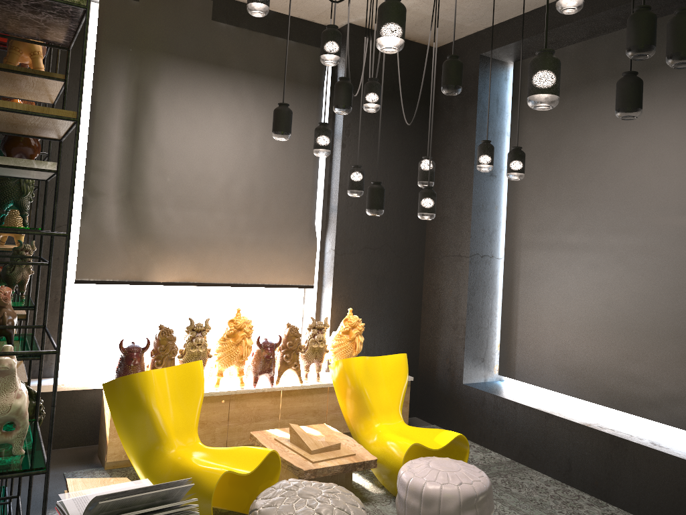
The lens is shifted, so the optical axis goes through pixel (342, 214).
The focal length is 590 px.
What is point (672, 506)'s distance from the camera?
3.89m

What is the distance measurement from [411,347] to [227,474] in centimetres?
275

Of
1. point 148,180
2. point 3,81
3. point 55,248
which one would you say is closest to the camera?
point 3,81

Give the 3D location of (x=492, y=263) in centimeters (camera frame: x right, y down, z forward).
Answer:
(148, 48, 587)

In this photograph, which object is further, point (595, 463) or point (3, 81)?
point (595, 463)

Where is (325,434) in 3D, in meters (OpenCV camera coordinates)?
(-0.13, 1.67, 4.48)

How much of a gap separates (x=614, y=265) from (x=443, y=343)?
1.85m

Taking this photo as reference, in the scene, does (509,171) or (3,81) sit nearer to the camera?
(3,81)

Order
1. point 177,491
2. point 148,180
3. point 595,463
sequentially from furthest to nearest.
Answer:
point 148,180 → point 595,463 → point 177,491

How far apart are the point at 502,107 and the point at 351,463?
3.73 meters

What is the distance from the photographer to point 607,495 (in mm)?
4290

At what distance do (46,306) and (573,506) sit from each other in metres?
3.81

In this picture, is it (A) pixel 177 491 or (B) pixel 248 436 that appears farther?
(B) pixel 248 436

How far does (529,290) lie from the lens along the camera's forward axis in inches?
220

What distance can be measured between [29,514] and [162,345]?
238 cm

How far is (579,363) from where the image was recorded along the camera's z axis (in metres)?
5.07

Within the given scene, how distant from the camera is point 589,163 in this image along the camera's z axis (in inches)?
203

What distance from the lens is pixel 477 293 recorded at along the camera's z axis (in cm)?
576

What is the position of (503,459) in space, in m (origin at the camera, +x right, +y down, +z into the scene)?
(1.37, 2.09, 5.06)

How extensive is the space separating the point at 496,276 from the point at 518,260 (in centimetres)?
28

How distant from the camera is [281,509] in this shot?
3.10 metres

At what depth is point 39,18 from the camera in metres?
1.89

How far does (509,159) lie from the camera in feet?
13.6
